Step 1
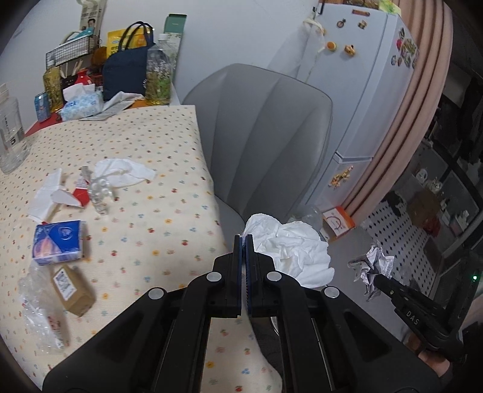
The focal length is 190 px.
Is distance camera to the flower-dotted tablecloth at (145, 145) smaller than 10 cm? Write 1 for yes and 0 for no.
0
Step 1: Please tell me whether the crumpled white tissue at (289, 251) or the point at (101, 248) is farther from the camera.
point at (101, 248)
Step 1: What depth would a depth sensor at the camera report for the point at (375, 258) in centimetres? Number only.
19.0
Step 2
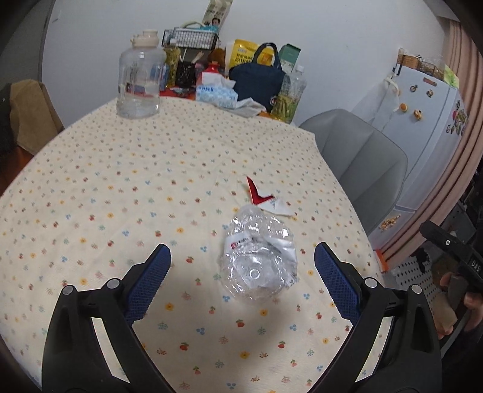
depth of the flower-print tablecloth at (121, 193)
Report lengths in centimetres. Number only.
20.7
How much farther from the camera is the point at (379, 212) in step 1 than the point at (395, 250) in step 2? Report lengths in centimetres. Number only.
50.7
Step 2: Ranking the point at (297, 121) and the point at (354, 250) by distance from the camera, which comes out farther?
point at (297, 121)
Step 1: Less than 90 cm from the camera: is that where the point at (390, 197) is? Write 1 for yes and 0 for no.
0
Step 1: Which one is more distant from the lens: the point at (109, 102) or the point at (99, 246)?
point at (109, 102)
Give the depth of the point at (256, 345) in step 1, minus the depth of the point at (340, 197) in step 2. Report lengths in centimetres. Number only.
-21.2
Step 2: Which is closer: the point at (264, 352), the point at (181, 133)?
point at (264, 352)
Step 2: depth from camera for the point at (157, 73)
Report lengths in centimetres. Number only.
34.9
